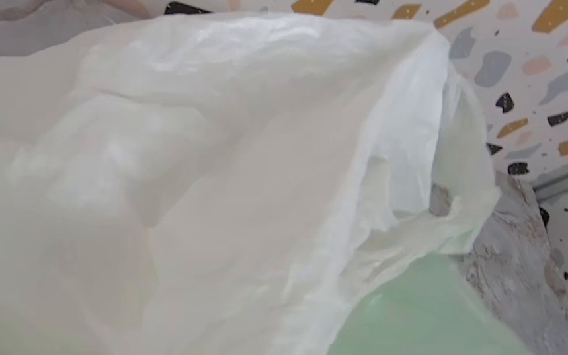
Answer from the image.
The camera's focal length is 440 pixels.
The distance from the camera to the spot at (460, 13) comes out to 56.0 cm.
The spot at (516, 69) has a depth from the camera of 64.7 cm.
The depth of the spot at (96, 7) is 40.8 cm.
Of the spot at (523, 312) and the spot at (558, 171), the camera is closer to the spot at (523, 312).
